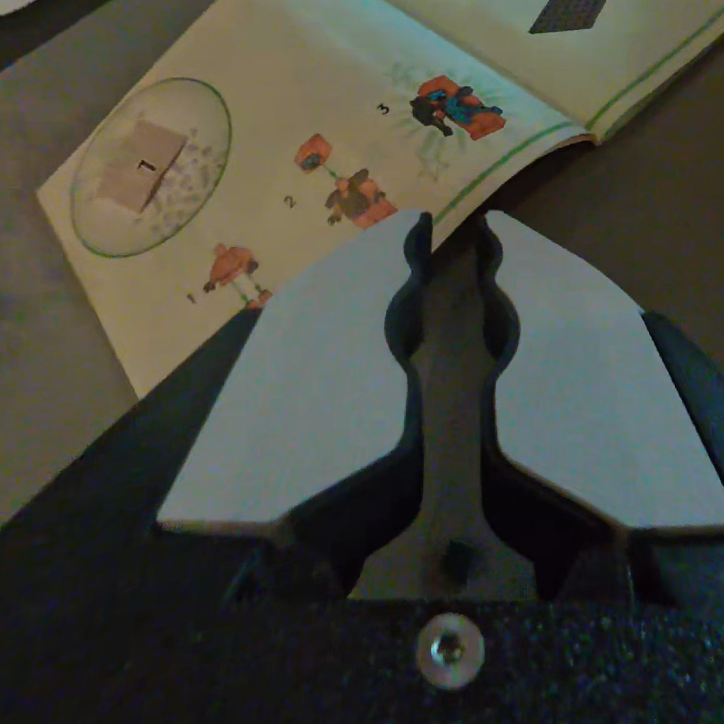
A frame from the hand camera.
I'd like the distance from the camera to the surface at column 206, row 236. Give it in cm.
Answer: 22.8 centimeters.
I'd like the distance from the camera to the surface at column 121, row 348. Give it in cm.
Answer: 23.4 centimeters.
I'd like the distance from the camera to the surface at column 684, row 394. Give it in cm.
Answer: 7.5 centimeters.
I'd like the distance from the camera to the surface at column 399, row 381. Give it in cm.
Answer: 8.3 centimeters.
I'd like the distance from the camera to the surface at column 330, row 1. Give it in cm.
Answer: 23.6 centimeters.
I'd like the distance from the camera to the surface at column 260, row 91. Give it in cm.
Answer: 23.2 centimeters.
